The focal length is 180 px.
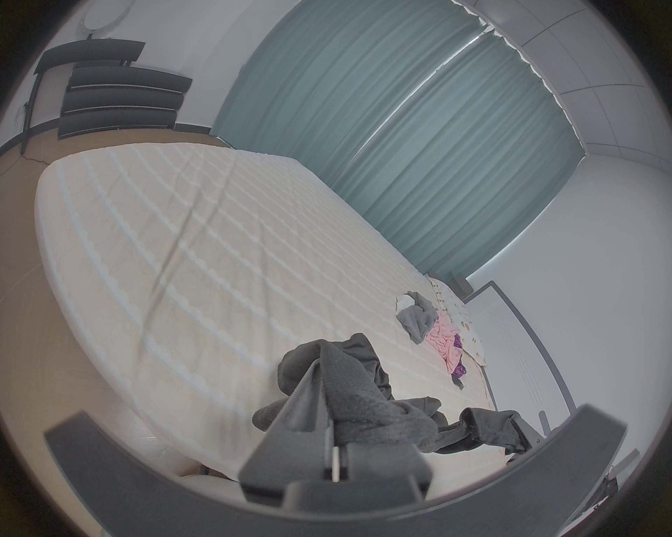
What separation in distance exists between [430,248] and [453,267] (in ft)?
1.217

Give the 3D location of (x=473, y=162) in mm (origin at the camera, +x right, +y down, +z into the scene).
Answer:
(1221, -941, 1215)

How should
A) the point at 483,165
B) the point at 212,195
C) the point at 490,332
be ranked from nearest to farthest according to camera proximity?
1. the point at 212,195
2. the point at 490,332
3. the point at 483,165

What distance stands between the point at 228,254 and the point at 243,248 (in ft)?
0.141

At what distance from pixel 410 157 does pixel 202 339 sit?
1776mm

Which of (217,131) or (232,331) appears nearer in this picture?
(232,331)

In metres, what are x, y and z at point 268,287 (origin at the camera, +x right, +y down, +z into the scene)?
(-0.134, 0.038, 0.350)

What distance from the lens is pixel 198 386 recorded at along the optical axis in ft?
0.551

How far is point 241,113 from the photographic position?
1468 mm

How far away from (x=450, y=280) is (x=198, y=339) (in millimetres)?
2144

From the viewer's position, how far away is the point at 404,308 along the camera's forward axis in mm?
662

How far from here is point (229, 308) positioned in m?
0.267

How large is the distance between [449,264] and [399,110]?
1.556m

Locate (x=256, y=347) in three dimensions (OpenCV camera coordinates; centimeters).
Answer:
(-12.3, 12.4, 25.7)

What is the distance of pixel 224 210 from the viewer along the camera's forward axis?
0.400 m

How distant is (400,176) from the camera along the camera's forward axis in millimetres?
1454

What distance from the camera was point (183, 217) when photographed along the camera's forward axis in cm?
29.9

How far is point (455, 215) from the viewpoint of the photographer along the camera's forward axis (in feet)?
4.874

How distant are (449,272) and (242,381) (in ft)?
6.886

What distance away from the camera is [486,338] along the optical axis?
1063 millimetres

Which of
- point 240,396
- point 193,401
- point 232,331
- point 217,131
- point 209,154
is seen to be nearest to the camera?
point 193,401

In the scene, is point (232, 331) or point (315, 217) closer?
point (232, 331)

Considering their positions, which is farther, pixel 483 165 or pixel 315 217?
pixel 483 165
